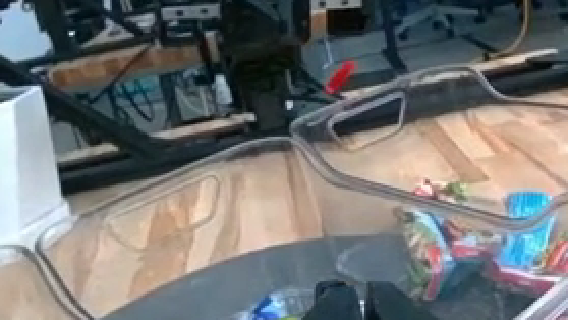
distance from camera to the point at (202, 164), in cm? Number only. 72.4
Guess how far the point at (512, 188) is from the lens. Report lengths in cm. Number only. 53.8
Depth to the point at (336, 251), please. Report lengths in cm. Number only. 49.7
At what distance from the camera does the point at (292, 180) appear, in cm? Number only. 66.4
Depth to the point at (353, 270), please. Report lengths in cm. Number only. 46.4
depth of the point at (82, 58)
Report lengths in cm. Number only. 183.7
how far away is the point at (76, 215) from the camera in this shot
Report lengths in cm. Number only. 69.0
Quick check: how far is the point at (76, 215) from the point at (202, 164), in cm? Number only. 14.0
